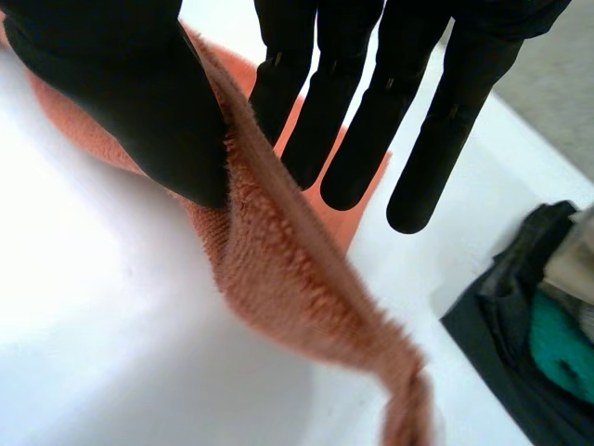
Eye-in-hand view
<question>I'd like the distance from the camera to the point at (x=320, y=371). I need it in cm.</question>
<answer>Approximately 24.0 cm.</answer>
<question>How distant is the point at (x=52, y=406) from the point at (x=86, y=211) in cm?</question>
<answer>Approximately 11.1 cm.</answer>
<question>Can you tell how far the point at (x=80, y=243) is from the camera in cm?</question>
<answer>Approximately 22.2 cm.</answer>
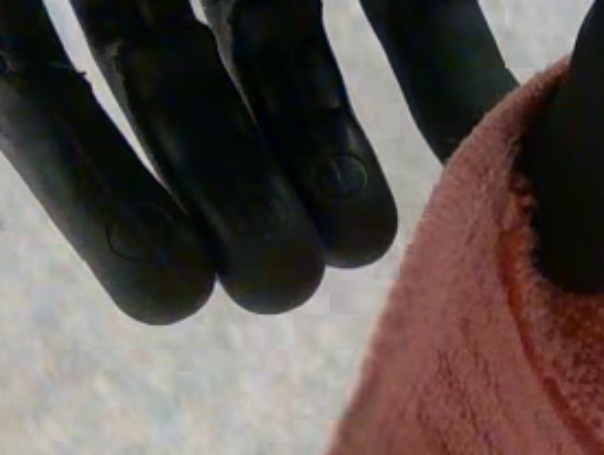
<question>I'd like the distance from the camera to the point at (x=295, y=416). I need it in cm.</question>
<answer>Approximately 72.0 cm.</answer>
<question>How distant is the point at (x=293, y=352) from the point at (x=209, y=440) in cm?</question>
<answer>Approximately 10.0 cm.</answer>
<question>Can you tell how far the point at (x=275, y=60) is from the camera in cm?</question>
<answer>Approximately 13.7 cm.</answer>
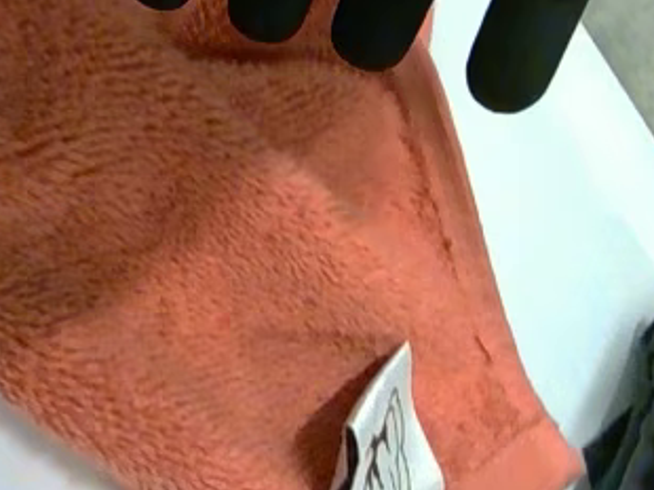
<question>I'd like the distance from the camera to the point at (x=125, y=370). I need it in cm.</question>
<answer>Approximately 14.1 cm.</answer>
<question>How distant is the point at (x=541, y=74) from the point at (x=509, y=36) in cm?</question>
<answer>Approximately 0.8 cm.</answer>
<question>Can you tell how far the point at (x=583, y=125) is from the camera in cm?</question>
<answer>Approximately 45.2 cm.</answer>
